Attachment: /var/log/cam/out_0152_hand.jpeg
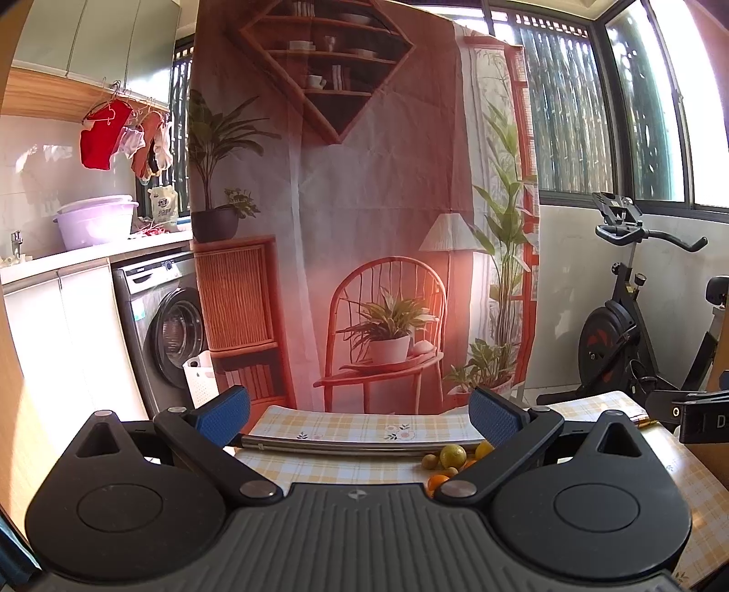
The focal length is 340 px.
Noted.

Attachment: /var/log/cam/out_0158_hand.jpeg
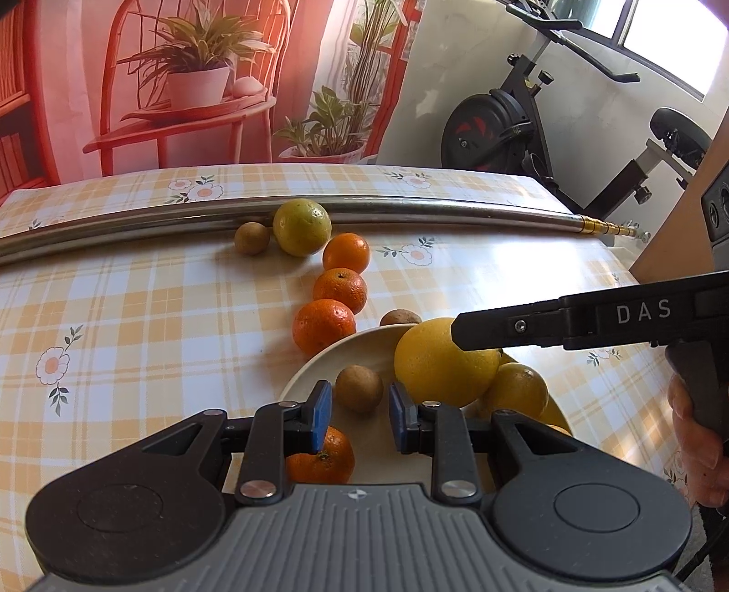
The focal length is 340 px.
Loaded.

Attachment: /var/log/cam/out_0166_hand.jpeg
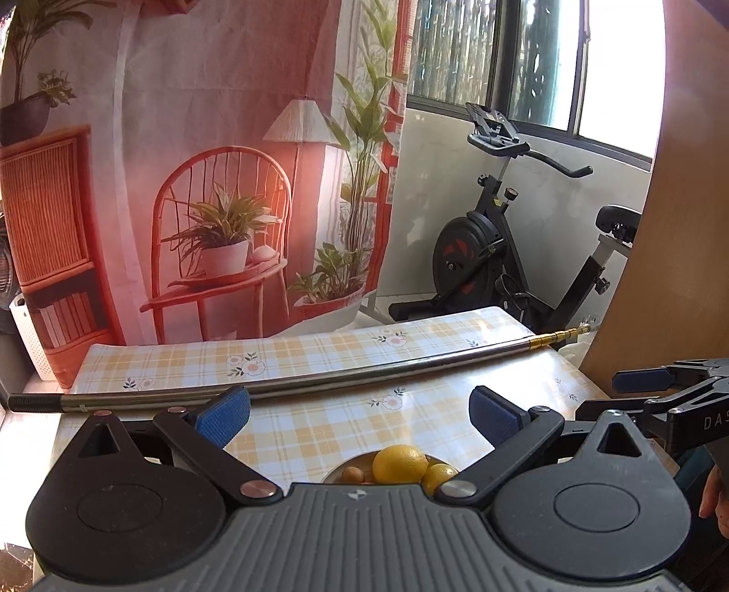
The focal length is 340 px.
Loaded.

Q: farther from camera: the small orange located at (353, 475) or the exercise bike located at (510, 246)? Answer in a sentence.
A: Of the small orange located at (353, 475) and the exercise bike located at (510, 246), the camera is farther from the exercise bike.
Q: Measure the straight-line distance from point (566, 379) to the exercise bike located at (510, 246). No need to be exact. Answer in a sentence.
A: distance from point (566, 379) to the exercise bike located at (510, 246) is roughly 76 cm
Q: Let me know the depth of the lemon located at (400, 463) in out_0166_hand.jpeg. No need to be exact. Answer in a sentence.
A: The camera is separated from the lemon located at (400, 463) in out_0166_hand.jpeg by 34 cm.
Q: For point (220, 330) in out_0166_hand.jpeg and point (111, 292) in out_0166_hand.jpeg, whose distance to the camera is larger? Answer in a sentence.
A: Of point (220, 330) in out_0166_hand.jpeg and point (111, 292) in out_0166_hand.jpeg, the one farther from the camera is point (220, 330) in out_0166_hand.jpeg.
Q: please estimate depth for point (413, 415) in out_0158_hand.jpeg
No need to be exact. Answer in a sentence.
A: From the look of it, point (413, 415) in out_0158_hand.jpeg is 11 cm from the camera.
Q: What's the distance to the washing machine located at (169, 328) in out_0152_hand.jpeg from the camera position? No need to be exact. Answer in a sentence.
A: In camera coordinates, the washing machine located at (169, 328) in out_0152_hand.jpeg has a depth of 137 cm.
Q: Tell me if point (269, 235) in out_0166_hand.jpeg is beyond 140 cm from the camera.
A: No.
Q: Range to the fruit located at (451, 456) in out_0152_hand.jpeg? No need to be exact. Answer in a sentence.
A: Measured from the camera, the fruit located at (451, 456) in out_0152_hand.jpeg is 53 cm away.
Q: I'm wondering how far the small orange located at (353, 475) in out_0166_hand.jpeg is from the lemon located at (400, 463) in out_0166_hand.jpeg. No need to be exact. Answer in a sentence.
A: A string stretched from the lemon located at (400, 463) in out_0166_hand.jpeg to the small orange located at (353, 475) in out_0166_hand.jpeg would measure 5 cm.
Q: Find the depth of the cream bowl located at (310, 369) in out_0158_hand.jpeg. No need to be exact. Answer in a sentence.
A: Relative to the camera, the cream bowl located at (310, 369) in out_0158_hand.jpeg sits at a depth of 18 cm.
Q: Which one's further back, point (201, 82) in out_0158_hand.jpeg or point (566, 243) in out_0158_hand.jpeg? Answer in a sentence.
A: Between point (201, 82) in out_0158_hand.jpeg and point (566, 243) in out_0158_hand.jpeg, the one lying at greater depth is point (201, 82) in out_0158_hand.jpeg.
